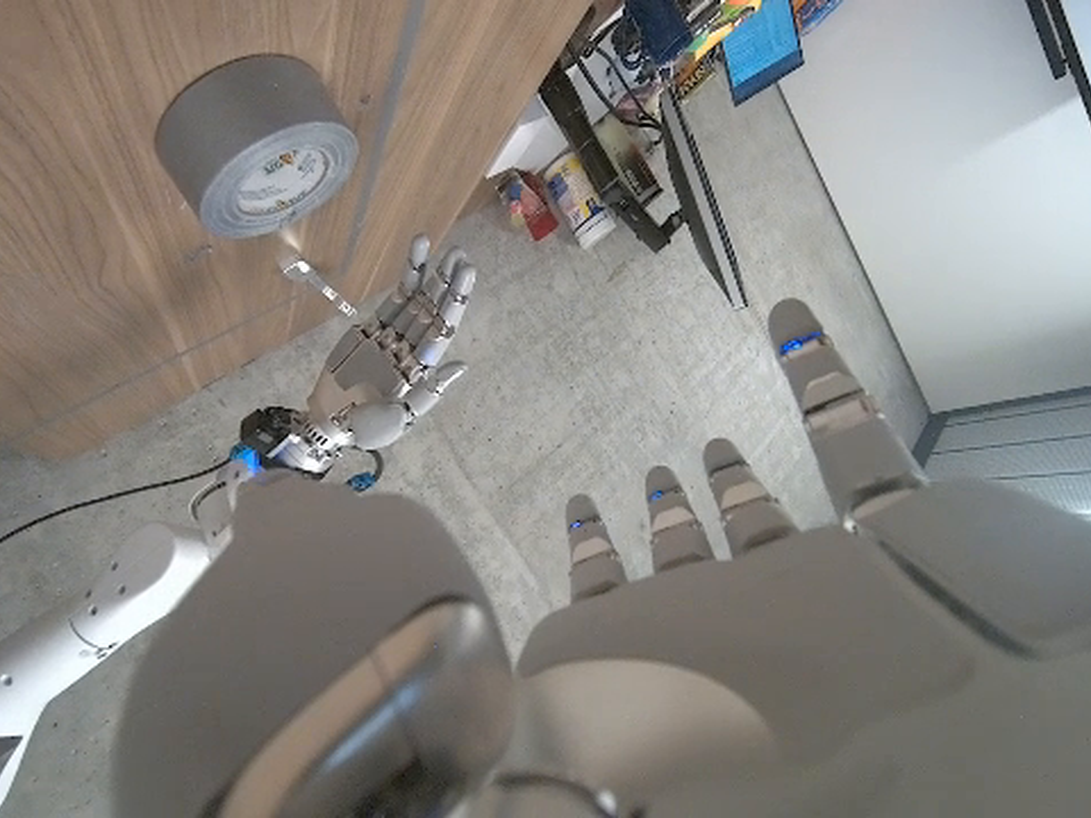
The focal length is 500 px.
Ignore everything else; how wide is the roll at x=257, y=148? ~126 mm
